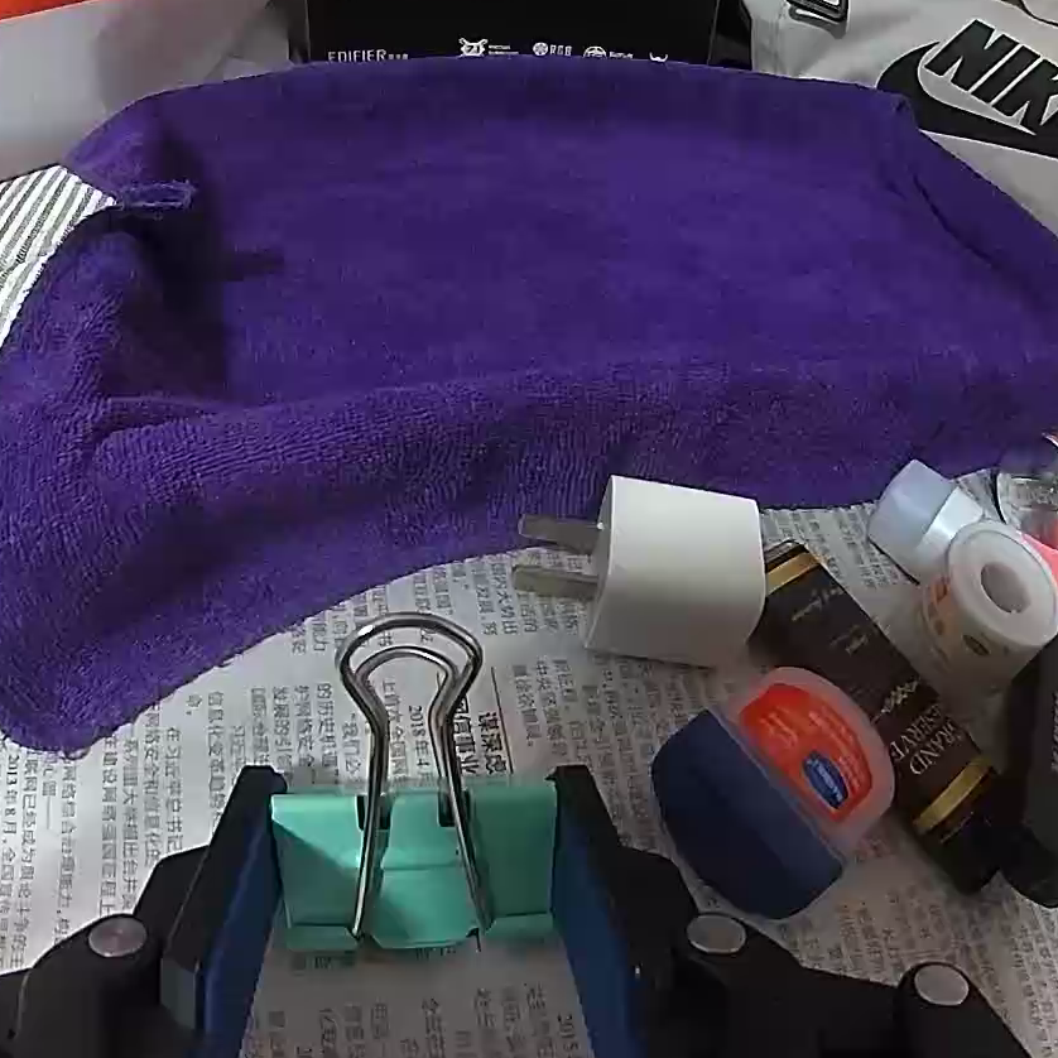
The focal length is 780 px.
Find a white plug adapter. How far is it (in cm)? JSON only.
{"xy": [673, 576], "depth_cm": 12.3}
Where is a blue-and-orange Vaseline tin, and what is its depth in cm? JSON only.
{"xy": [774, 803], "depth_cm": 10.4}
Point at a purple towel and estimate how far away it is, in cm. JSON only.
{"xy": [490, 311], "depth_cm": 19.6}
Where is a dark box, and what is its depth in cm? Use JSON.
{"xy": [907, 727], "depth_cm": 12.0}
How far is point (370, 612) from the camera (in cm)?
14.7
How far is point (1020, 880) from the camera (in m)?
0.095
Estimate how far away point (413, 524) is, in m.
0.142
